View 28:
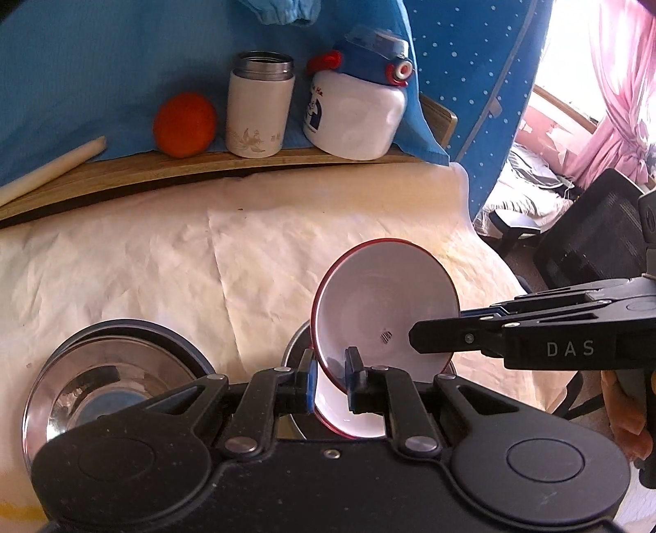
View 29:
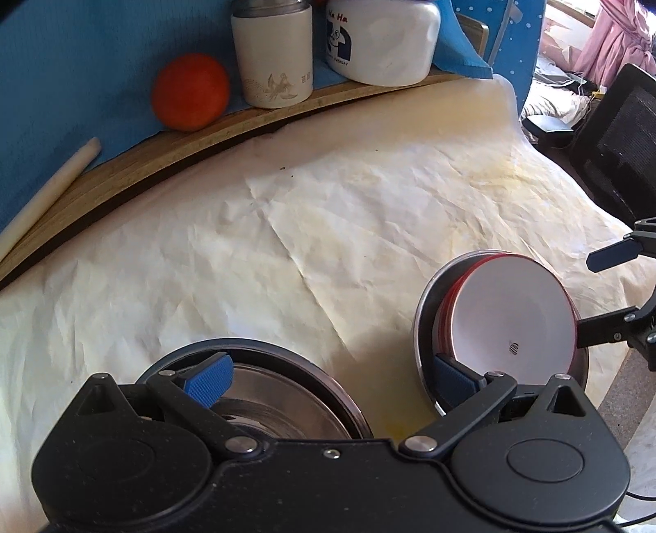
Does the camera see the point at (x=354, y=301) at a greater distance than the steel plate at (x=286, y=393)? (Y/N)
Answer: Y
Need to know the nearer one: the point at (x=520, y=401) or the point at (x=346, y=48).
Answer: the point at (x=520, y=401)
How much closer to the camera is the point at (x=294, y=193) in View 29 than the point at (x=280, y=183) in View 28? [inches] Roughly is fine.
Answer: 4in
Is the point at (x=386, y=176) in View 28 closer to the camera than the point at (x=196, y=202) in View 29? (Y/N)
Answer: N
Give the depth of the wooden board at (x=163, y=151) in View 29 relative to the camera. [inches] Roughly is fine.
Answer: about 8in
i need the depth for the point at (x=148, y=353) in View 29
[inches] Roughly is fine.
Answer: about 8in
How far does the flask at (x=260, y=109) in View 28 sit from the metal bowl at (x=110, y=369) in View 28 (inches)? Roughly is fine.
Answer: about 10in
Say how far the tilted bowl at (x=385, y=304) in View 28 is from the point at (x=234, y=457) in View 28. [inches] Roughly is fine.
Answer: about 5in
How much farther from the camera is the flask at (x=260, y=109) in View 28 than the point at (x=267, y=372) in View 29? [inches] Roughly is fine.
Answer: 4in
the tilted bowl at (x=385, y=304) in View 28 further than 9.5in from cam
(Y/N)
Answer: N
